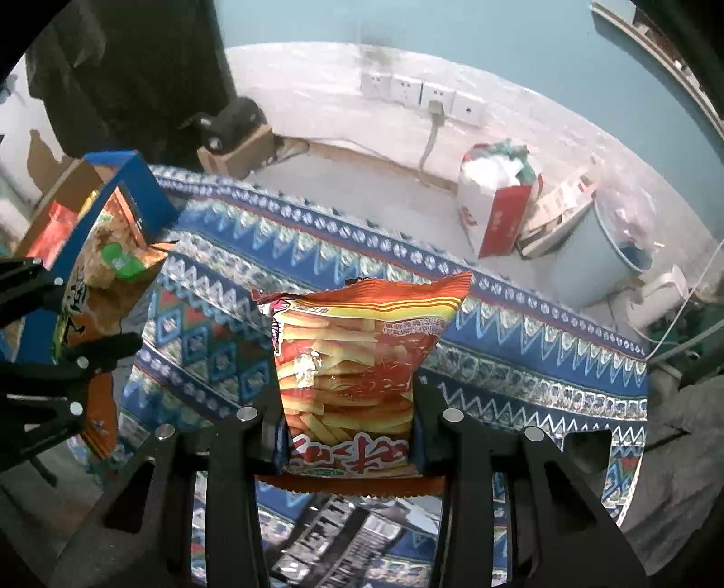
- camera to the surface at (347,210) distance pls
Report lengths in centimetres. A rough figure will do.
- I'd estimate 78 centimetres.
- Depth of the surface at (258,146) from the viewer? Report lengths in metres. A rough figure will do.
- The surface at (258,146) sits about 0.83 metres away.
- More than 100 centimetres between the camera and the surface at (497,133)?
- No
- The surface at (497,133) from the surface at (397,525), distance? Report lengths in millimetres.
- I get 796 millimetres.
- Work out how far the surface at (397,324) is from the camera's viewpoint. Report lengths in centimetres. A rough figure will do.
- 9 centimetres or so.
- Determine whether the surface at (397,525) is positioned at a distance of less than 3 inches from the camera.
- No
